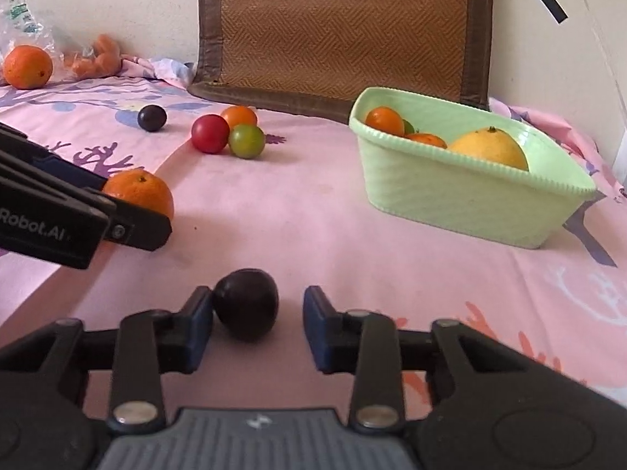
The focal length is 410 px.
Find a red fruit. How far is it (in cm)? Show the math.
Pixel: (209, 130)
Edges: (206, 153), (213, 114)
Span in pixels = √((213 - 206)² + (153 - 114)²) = 40 px
True span ≈ 3.0 cm
Depth = focal length · true span / span in pixels = 410 · 3.0 / 40 = 30.8 cm
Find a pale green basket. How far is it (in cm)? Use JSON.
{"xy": [437, 187], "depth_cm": 21.9}
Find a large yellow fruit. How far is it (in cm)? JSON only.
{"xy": [492, 145], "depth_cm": 22.2}
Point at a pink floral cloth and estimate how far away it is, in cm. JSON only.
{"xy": [589, 328], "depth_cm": 15.5}
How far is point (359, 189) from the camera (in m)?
0.275
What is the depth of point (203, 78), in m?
0.550
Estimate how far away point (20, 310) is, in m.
0.152
